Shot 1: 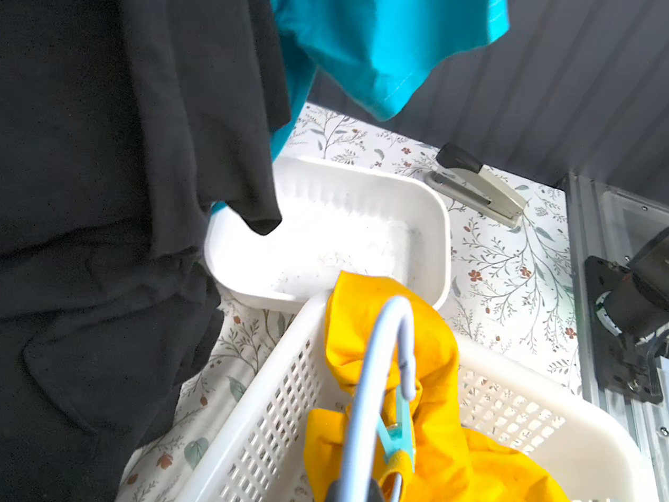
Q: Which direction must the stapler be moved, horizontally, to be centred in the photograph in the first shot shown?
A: left
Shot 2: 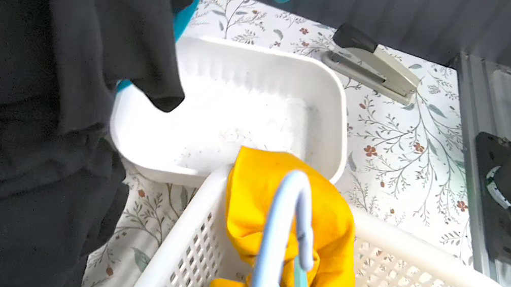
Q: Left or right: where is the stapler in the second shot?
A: right
